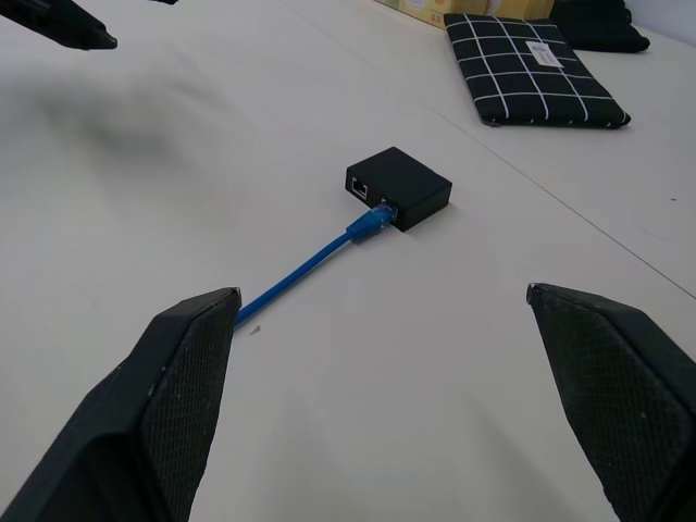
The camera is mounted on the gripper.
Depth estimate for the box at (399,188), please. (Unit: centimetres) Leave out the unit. 26.2
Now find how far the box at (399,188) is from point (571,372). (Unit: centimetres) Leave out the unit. 19.1
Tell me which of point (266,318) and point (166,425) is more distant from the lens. point (266,318)
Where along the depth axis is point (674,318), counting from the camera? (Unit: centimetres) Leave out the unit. 22.8
